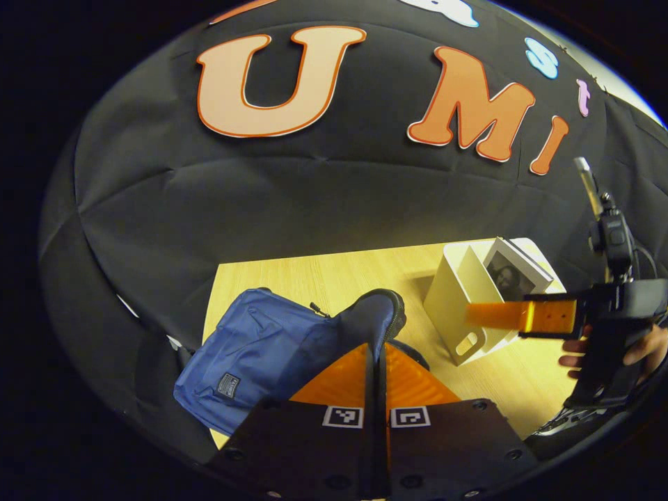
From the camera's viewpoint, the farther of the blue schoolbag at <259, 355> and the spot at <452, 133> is the spot at <452, 133>.
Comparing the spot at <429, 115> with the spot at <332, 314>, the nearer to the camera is the spot at <429, 115>.
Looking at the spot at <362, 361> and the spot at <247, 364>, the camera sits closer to the spot at <362, 361>.
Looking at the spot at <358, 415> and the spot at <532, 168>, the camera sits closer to the spot at <358, 415>.
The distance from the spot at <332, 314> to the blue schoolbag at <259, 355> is 8.9 in.
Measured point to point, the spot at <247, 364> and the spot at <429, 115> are 25.8 in apart.
